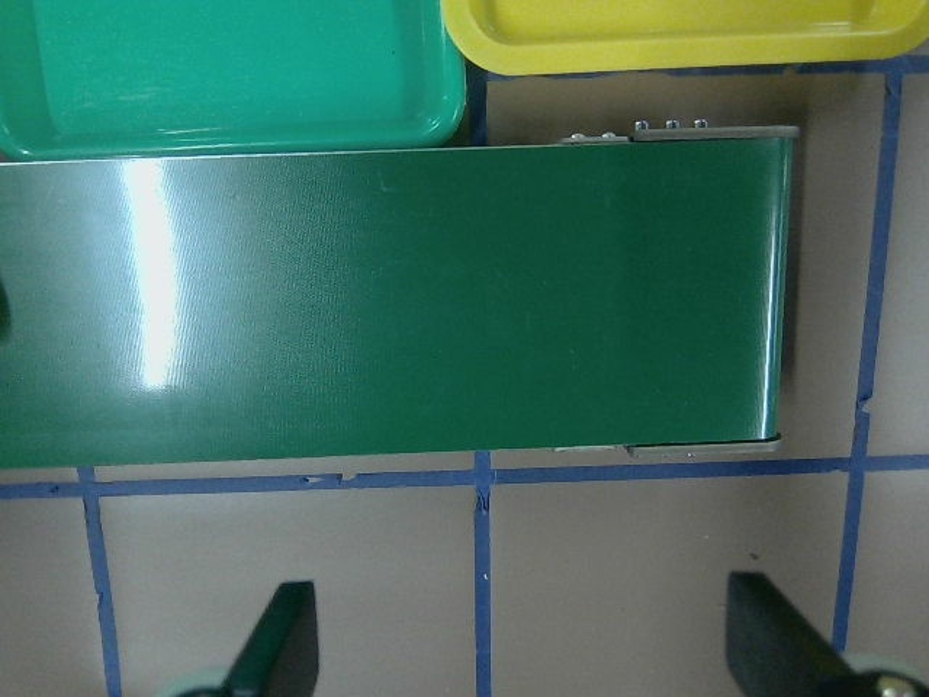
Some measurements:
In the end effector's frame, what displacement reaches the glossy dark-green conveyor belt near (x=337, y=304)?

7.6cm to the left, 6.0cm up, 17.7cm forward

